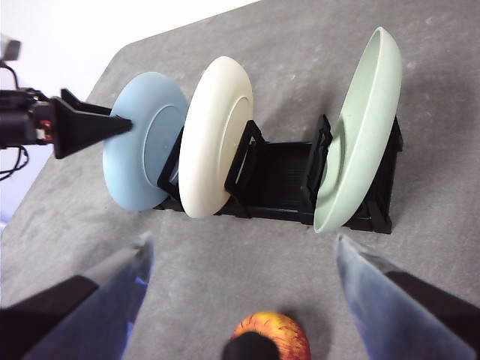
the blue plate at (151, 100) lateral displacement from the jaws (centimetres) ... left: 11.9
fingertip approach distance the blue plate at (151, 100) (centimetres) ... 32.1
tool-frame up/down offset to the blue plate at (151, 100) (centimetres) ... up: 0.9
